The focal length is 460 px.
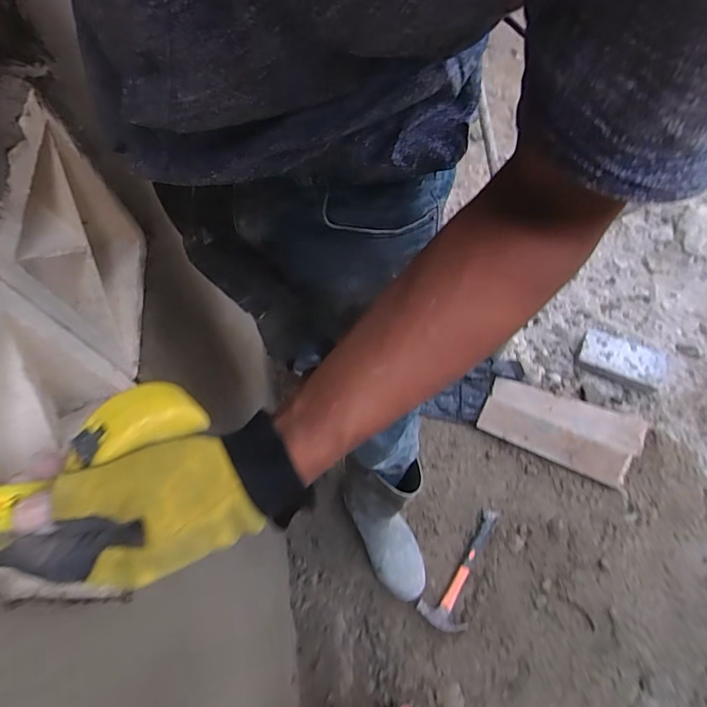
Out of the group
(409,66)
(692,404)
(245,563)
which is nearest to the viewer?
(409,66)

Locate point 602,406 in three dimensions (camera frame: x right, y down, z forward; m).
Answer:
(0.591, 0.126, 1.094)

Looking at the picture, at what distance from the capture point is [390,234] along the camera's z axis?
409mm

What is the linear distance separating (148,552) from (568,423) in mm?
1073

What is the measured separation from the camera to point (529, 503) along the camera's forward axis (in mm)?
1059

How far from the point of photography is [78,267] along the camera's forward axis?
428mm

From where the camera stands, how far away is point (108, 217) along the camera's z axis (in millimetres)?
485

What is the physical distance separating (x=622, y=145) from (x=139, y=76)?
0.253 metres

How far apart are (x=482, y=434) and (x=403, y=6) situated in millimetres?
1055

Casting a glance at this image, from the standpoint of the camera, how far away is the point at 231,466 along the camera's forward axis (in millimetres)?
256

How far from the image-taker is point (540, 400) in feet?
3.769

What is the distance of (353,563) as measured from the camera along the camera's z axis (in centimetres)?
100.1

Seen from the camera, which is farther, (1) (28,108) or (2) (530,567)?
(2) (530,567)

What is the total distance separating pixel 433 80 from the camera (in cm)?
30.2

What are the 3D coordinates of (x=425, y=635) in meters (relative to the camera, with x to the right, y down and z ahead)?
(0.146, 0.571, 0.931)

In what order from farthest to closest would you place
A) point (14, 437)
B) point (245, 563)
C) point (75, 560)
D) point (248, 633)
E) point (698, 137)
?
1. point (245, 563)
2. point (248, 633)
3. point (14, 437)
4. point (75, 560)
5. point (698, 137)

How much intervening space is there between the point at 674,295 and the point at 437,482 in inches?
33.10

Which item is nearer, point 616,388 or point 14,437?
point 14,437

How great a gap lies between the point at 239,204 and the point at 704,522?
114.8 centimetres

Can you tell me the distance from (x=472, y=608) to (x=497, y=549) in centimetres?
13.3

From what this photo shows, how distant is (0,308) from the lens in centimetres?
30.9

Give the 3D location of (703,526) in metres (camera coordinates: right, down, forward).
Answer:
(0.756, 0.373, 0.995)

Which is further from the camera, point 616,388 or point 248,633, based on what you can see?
point 616,388
